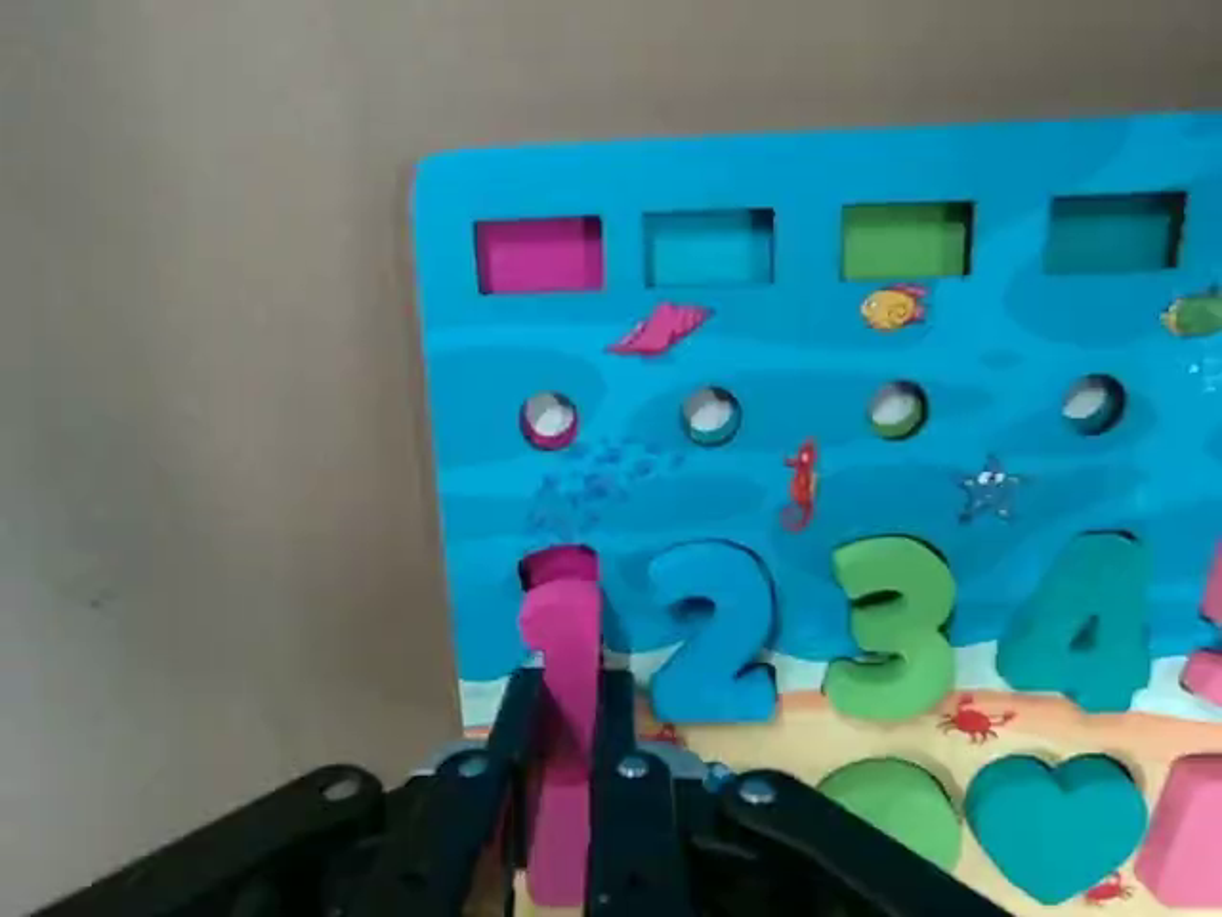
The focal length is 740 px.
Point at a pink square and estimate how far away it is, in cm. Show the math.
Location: (524, 256)
Edges: (478, 257), (602, 253)
Apparent size = √((602 - 478)² + (257 - 253)²) = 124 px
Real size ≈ 2.5 cm
Distance = focal length × real size / apparent size = 740 × 2.5 / 124 = 14.9 cm
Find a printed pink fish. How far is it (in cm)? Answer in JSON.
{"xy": [669, 323], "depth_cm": 14.9}
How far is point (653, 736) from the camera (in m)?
0.169
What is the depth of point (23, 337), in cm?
15.9
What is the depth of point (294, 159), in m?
0.149
